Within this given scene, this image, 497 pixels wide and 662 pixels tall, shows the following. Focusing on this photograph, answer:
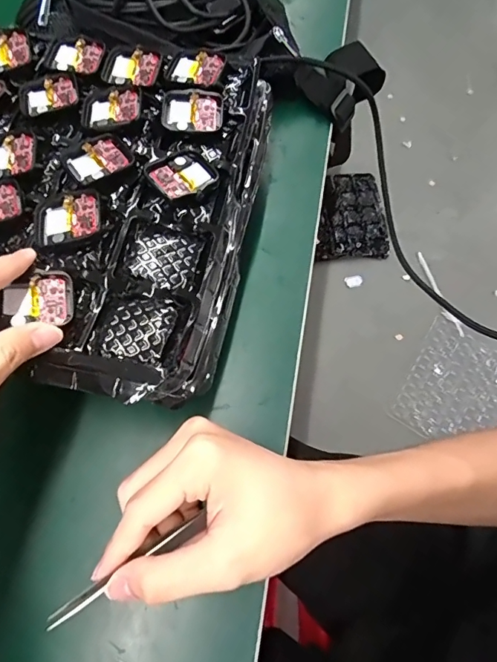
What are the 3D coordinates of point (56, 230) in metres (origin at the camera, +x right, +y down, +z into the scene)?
(-0.118, -0.063, 0.258)

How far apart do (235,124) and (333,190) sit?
0.981m

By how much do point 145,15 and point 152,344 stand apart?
302mm

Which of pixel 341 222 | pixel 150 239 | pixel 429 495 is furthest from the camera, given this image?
pixel 341 222

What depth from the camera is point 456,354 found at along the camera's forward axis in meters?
1.090

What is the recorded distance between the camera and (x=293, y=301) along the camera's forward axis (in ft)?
1.187

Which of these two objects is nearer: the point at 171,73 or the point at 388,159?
the point at 171,73

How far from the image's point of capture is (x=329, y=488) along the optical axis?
0.276m

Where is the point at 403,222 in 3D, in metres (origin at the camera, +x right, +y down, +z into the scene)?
(0.438, -0.314, 1.243)

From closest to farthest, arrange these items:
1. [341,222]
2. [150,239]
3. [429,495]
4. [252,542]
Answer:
[252,542] < [150,239] < [429,495] < [341,222]

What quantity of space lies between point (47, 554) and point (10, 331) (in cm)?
17.9

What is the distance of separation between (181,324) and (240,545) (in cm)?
12.2

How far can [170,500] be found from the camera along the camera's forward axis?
0.238 m

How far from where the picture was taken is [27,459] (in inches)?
12.47

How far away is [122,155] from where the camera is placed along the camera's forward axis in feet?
0.927

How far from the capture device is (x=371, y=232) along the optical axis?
118.4cm

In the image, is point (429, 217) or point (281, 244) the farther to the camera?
point (429, 217)

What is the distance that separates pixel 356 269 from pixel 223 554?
1.001 metres

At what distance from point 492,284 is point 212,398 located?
1043 mm

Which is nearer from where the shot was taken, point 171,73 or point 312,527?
point 312,527

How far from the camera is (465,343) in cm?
109.2

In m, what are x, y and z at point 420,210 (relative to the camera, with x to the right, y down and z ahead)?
(0.475, -0.340, 1.215)

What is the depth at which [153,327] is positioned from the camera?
0.822ft
